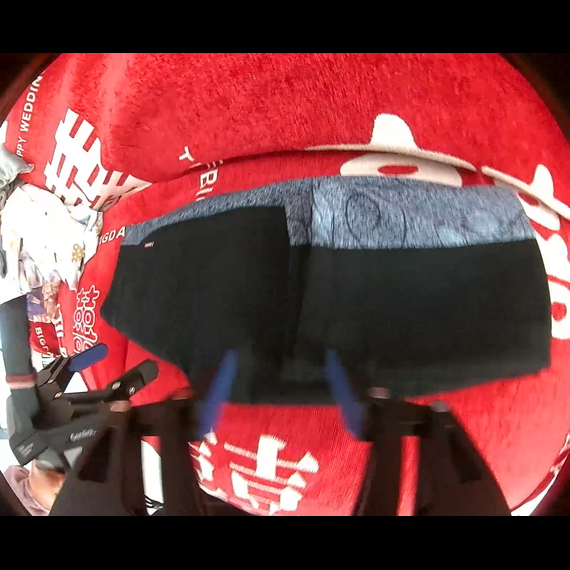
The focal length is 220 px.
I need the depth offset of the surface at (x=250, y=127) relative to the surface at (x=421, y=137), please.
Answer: The gap is 55 millimetres.
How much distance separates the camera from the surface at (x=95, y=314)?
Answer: It's about 332 millimetres away.
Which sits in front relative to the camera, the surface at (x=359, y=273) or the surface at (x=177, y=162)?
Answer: Should be the surface at (x=359, y=273).
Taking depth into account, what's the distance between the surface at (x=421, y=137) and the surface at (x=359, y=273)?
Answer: About 139 millimetres.
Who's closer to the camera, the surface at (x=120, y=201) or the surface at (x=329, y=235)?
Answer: The surface at (x=329, y=235) is closer to the camera.
